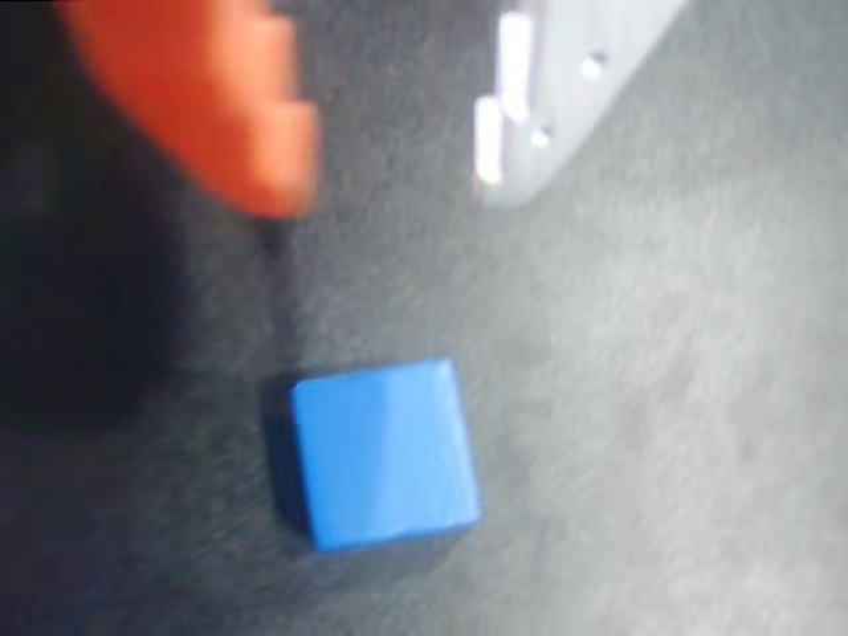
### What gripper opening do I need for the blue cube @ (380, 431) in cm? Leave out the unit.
3.1

